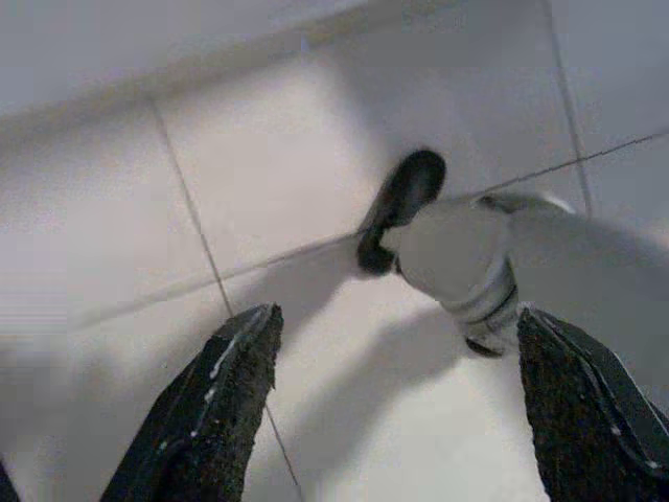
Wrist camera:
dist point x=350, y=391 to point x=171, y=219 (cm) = 34.9
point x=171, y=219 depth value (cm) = 56.7
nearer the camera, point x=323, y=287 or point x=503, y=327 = point x=503, y=327
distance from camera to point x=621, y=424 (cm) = 7.0
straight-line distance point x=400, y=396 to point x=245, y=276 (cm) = 28.7
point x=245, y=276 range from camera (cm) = 60.0
